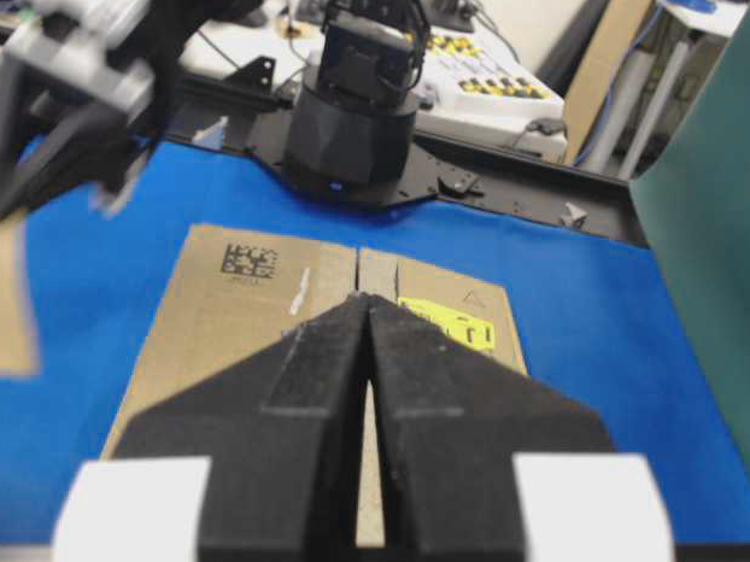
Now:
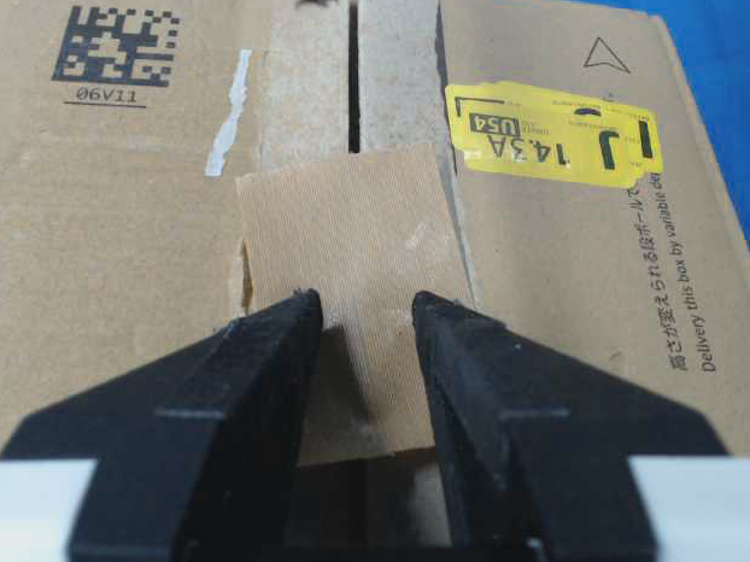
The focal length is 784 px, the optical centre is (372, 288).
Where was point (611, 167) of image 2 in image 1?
[470, 341]
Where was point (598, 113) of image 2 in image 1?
[467, 320]
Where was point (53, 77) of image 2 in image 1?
[220, 270]
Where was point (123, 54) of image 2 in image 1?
[252, 265]
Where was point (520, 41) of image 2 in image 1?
[434, 286]
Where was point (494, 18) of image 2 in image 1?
[423, 275]
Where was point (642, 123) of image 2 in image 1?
[487, 328]
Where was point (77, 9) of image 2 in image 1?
[230, 245]
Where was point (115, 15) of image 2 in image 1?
[247, 249]
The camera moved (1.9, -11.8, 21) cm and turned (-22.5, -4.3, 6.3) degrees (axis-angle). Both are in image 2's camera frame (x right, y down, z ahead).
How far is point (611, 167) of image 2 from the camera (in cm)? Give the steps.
Same point in image 1: (470, 341)
Lens distortion: small
With the camera's turn undone = (470, 341) rotated by (22.5, 4.3, -6.3) degrees = (526, 7)
Shift in y = 7 - 167 = -160 px
Pixels from centre = 7 - 288 = -281 px
Depth = (focal length * move down - pixels from centre * move ahead) / shift = (784 * (-11.8) - (-281) * 21) / (-160) = (-9251.2 - (-5901)) / (-160) = -3350.2 / (-160) = 20.9 cm
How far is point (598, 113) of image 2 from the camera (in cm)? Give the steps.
Same point in image 1: (467, 320)
Lens distortion: small
With the camera's turn undone = (467, 320) rotated by (22.5, 4.3, -6.3) degrees = (522, -16)
Shift in y = -16 - 113 = -129 px
Pixels from centre = -16 - 288 = -304 px
Depth = (focal length * move down - pixels from centre * move ahead) / shift = (784 * (-11.8) - (-304) * 21) / (-129) = (-9251.2 - (-6384)) / (-129) = -2867.2 / (-129) = 22.2 cm
